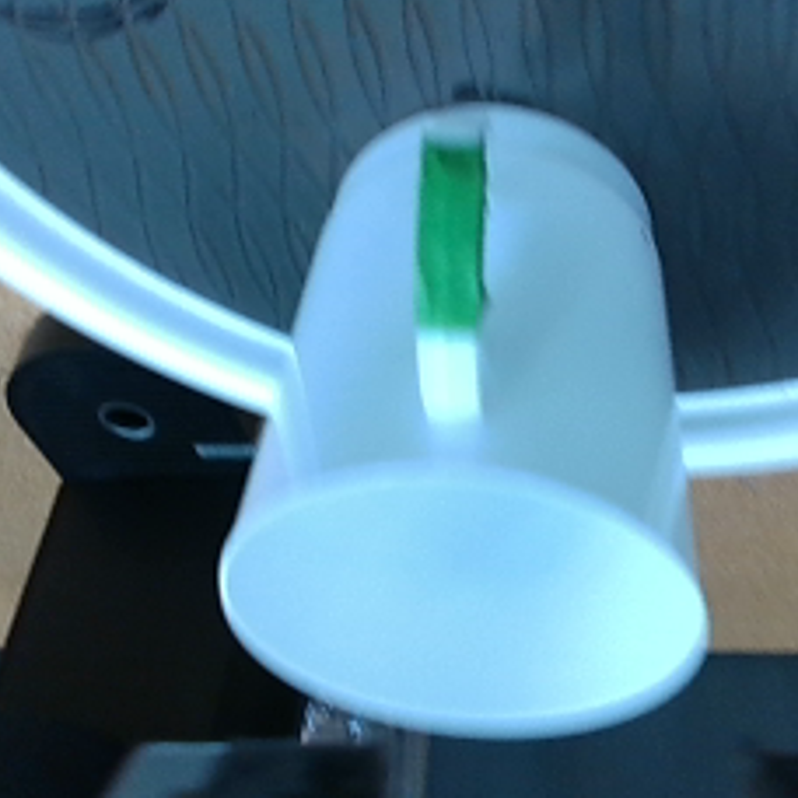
Query: The cup at (484, 579) — how wide is it in reality? [m]
Result: 0.064m
Query: wondering how long the cup at (484, 579) is
[m]
Result: 0.110m
